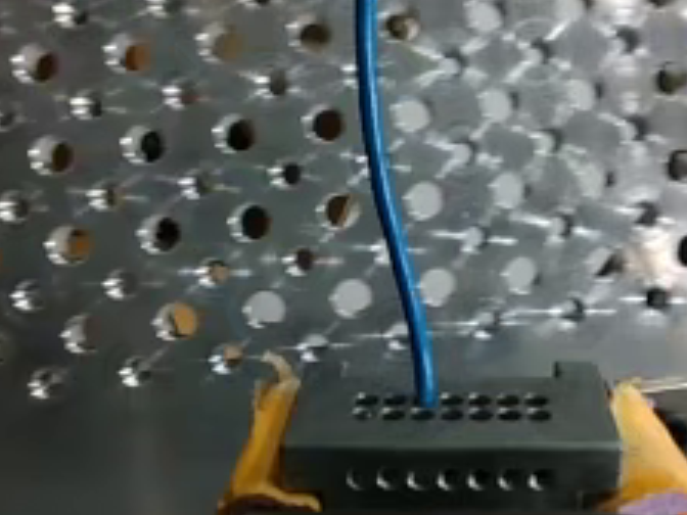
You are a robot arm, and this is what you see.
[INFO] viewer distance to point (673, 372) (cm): 21.0
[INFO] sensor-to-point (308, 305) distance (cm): 21.2
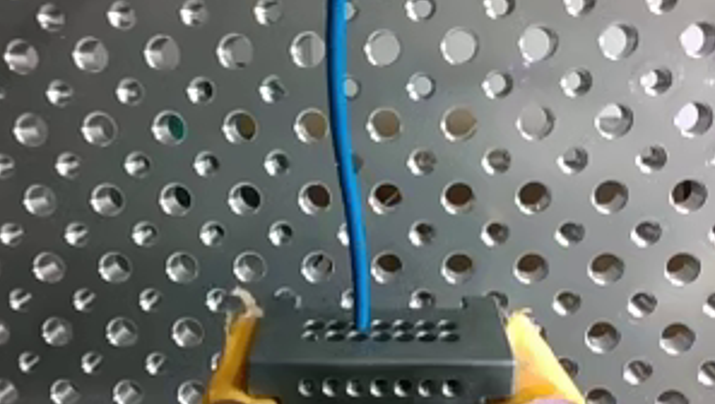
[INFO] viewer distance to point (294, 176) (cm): 20.3
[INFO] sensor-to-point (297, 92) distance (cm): 19.8
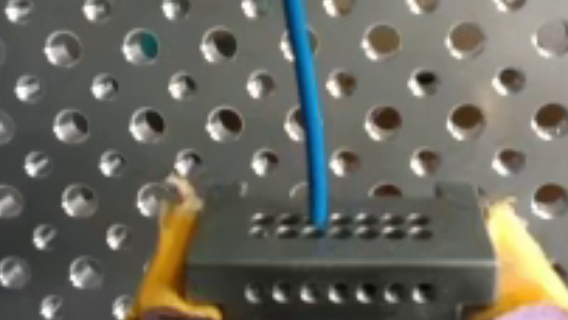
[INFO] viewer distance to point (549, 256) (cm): 20.8
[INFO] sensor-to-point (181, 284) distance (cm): 11.8
